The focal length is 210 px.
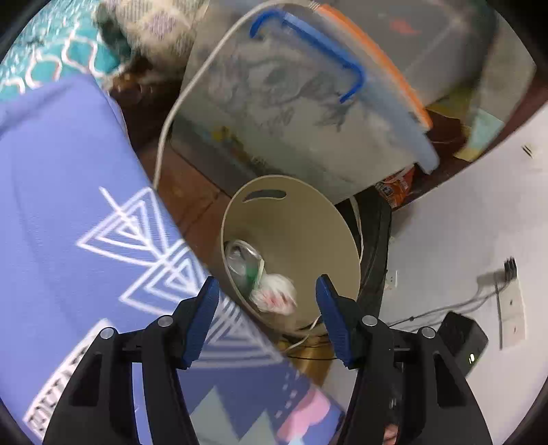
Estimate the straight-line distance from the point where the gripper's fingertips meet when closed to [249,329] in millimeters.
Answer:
54

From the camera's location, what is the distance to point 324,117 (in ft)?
0.86

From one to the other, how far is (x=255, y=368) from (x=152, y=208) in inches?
6.32

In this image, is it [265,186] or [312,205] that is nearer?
[265,186]

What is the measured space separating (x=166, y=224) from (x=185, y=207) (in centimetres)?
25.8

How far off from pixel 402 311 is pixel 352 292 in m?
0.55

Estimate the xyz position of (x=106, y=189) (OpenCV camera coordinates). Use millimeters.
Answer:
(-147, -37, 147)

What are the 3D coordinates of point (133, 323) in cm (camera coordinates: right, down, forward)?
(-9.8, 6.7, 11.8)

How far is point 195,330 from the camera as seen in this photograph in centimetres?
7.5

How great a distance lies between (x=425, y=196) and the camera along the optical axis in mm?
869

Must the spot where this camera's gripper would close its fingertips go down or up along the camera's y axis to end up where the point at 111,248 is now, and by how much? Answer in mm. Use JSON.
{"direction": "up", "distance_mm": 20}

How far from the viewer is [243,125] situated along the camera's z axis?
1.080 feet

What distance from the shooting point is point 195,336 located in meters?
0.07

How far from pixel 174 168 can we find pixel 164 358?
0.45 m

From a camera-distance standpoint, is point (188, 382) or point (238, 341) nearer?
point (188, 382)

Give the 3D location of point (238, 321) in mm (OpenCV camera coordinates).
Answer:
(-24, 73, 155)

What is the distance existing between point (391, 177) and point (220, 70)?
963mm

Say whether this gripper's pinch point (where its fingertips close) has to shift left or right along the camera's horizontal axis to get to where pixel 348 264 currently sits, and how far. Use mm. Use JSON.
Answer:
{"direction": "right", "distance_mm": 122}

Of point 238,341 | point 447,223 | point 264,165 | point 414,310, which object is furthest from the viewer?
point 447,223

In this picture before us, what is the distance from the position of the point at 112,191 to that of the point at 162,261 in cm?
8.4

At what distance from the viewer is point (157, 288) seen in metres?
0.14

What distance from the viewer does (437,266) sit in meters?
0.60

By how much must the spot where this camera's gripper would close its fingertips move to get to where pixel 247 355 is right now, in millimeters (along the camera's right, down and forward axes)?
(-16, 65, 16)

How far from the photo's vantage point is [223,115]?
328mm

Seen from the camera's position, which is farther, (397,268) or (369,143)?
(397,268)

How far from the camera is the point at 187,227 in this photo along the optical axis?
1.287 ft

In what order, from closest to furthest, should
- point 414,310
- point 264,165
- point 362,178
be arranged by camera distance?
point 362,178 < point 264,165 < point 414,310
